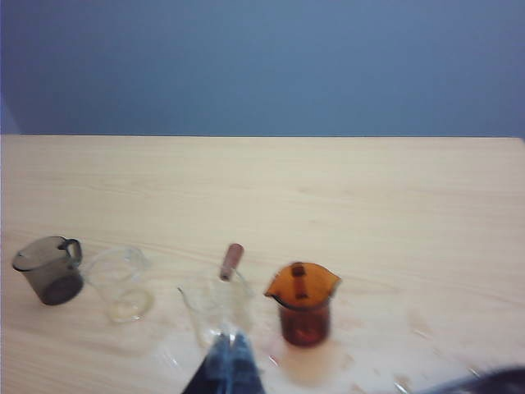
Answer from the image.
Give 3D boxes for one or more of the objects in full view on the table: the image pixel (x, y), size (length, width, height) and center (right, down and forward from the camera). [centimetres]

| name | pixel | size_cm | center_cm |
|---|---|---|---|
| amber glass measuring cup | [303, 292] | [5.7, 5.5, 6.0] | [4.1, 10.5, 36.0] |

